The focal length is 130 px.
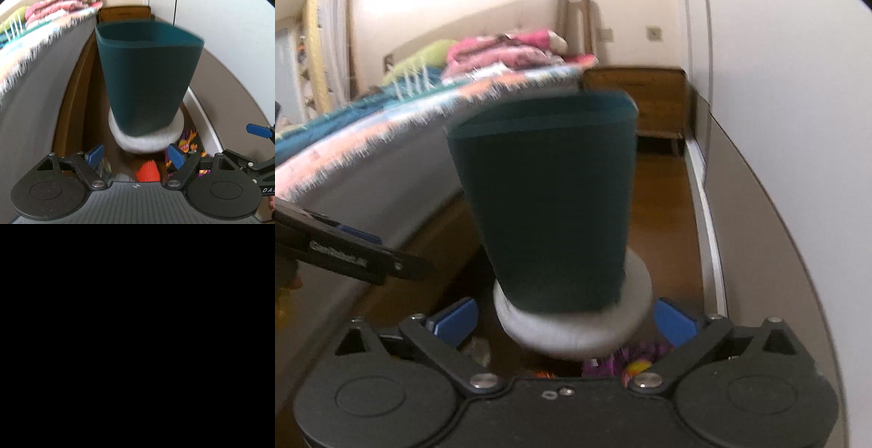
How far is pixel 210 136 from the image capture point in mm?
490

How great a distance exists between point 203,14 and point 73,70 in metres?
0.59

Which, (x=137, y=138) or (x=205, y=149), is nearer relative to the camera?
(x=137, y=138)

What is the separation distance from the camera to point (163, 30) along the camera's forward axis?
32.7cm

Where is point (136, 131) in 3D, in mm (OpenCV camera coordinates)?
(2, 49, 362)

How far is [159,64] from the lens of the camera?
0.638 feet

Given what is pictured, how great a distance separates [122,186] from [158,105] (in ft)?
0.82

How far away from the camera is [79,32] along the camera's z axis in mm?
437

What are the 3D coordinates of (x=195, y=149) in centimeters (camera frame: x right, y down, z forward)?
(26.0, 15.4, 50.5)

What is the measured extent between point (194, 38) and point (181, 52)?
0.425 ft

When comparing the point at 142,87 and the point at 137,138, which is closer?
the point at 142,87

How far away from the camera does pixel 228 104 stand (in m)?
0.38

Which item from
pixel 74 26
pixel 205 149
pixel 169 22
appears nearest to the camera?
pixel 74 26

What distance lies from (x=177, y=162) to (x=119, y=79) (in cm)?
16.9

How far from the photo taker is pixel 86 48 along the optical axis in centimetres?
58.1

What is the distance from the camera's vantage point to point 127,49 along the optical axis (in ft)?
0.55

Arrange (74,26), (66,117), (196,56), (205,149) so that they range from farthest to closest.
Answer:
(205,149) → (74,26) → (66,117) → (196,56)

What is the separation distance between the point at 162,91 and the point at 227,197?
0.762 ft

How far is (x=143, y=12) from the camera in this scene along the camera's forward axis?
0.91 meters

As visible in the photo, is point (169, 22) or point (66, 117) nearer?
point (66, 117)

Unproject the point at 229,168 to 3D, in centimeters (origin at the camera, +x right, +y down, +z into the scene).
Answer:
(6.4, 3.7, 6.6)

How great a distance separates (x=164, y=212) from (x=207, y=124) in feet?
1.85

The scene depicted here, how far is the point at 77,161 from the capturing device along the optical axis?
0.08 m
